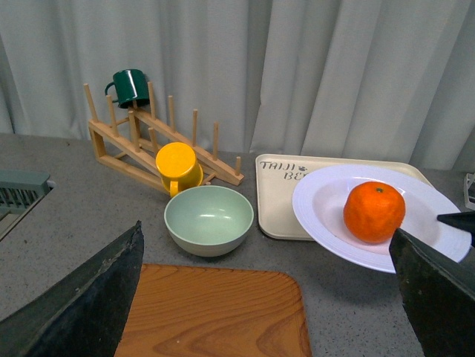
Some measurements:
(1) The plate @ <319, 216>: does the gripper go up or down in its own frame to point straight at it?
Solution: Down
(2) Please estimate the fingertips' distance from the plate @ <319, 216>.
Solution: 13.5 in
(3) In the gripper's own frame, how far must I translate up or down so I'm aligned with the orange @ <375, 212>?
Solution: 6.4 in down
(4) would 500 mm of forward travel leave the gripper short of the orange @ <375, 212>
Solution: No
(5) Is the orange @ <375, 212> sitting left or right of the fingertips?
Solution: Right
